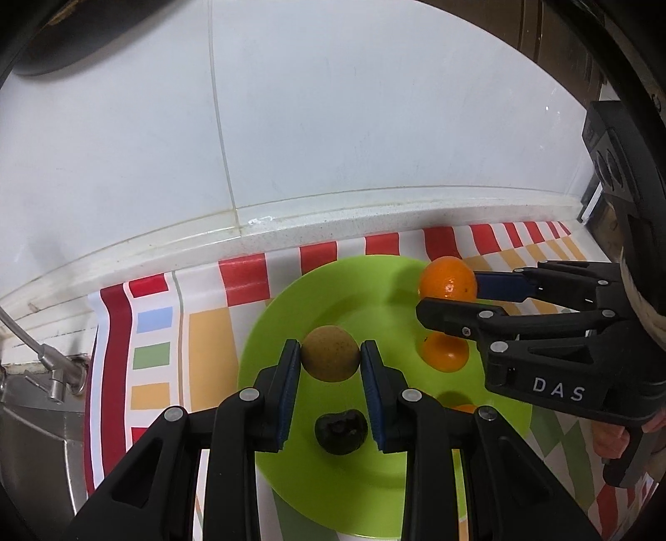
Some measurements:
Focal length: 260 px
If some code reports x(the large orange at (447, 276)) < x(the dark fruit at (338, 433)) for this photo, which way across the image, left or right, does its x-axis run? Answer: left
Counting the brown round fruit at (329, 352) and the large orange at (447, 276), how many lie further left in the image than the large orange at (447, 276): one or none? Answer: one
